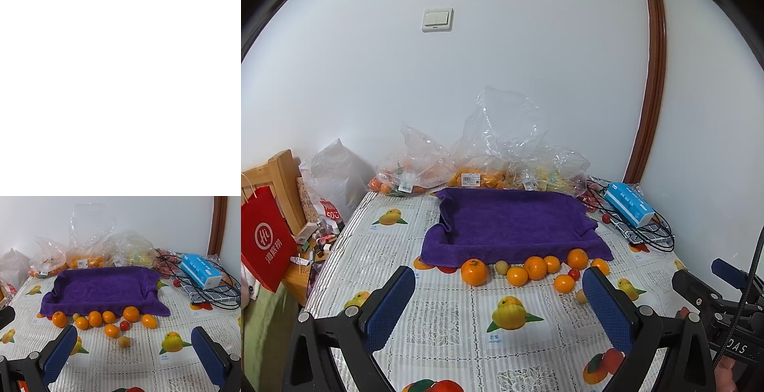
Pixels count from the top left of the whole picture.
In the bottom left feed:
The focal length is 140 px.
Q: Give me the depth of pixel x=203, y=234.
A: approx. 589 mm
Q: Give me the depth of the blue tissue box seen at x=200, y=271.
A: approx. 414 mm
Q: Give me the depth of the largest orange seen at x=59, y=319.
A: approx. 349 mm
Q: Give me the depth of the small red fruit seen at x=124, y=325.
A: approx. 340 mm
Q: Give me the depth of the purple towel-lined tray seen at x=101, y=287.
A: approx. 492 mm
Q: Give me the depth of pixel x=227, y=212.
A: approx. 438 mm
